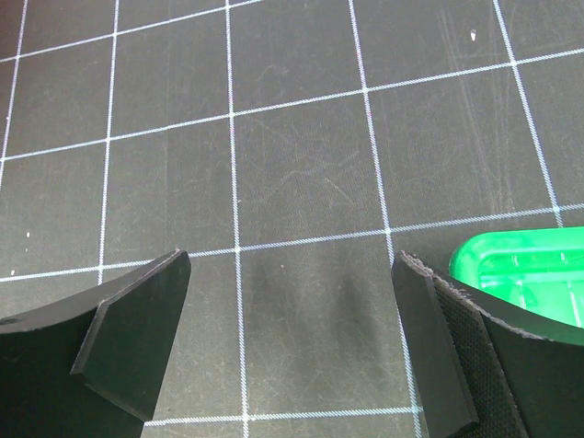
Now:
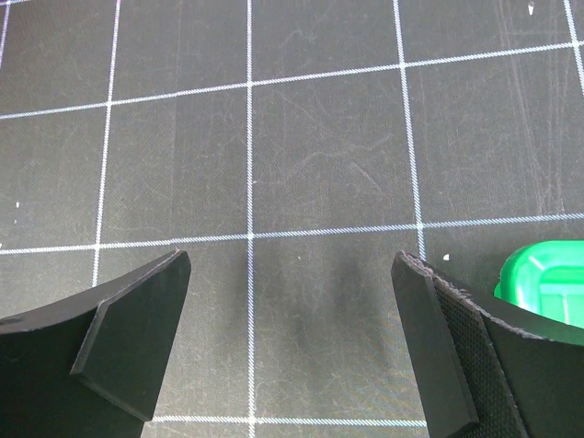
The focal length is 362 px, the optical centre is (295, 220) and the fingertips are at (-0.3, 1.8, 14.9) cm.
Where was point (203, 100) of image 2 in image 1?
[191, 132]
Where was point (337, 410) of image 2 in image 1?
[322, 403]
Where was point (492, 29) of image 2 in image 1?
[441, 55]
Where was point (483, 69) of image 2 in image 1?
[435, 89]
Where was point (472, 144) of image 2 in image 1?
[430, 155]
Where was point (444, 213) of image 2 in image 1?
[409, 218]
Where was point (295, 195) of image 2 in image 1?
[276, 210]
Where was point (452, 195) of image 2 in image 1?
[415, 201]
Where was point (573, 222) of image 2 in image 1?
[523, 218]
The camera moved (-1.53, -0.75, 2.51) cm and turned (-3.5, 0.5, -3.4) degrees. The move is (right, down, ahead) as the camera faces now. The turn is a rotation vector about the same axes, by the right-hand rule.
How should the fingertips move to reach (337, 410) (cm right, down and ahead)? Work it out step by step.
In image 1: (322, 403)
Lens distortion: small
Without the rotation = (322, 403) rotated by (3.5, -0.5, 3.4) degrees = (308, 377)
Shift in y = 377 - 410 = -33 px
Pixels from centre = 377 - 220 = 157 px
Depth = (focal length * move down - pixels from centre * move ahead) / shift = (362 * (-0.75) - 157 * 2.51) / (-33) = (-271.5 - 394.07) / (-33) = -665.57 / (-33) = 20.2 cm
Right of the camera = (x - centre x) * depth / focal length = (337 - 295) * 20.2 / 362 = 2.3 cm
Down from the camera = (y - centre y) * depth / focal length = (410 - 220) * 20.2 / 362 = 10.6 cm
Offset = (right, down, depth) - fingertips = (2.3, 10.6, 20.2) - (-0.3, 1.8, 14.9) = (2.6, 8.8, 5.3) cm
Between the fingers? no
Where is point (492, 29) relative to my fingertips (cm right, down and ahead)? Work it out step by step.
In image 1: (441, 55)
Lens distortion: small
Without the rotation = (441, 55) rotated by (3.5, -0.5, 3.4) degrees = (452, 37)
Shift in x = 452 - 492 = -40 px
Pixels from centre = 452 - 295 = 157 px
Depth = (focal length * move right - pixels from centre * move ahead) / shift = (362 * (-1.53) - 157 * 2.51) / (-40) = (-553.86 - 394.07) / (-40) = -947.93 / (-40) = 23.7 cm
Right of the camera ≈ 13.1 cm
Down from the camera ≈ -12.7 cm
Offset = (right, down, depth) - fingertips = (13.1, -12.7, 23.7) - (-0.3, 1.8, 14.9) = (13.4, -14.5, 8.8) cm
Between the fingers? no
